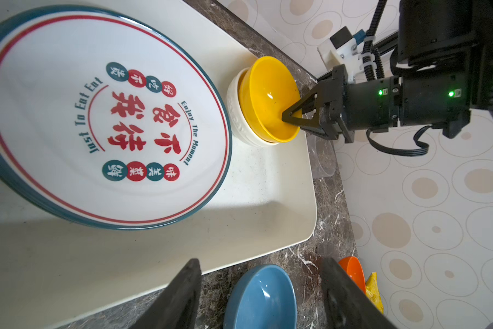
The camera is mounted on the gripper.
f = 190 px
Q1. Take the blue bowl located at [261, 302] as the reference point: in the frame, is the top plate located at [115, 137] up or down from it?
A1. up

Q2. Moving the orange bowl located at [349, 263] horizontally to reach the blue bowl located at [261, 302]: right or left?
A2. left

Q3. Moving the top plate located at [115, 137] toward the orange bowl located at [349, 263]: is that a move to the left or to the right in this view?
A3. right

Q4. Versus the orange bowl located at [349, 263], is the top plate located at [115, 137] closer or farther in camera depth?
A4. closer

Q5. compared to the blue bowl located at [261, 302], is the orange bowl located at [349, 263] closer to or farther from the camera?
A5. farther

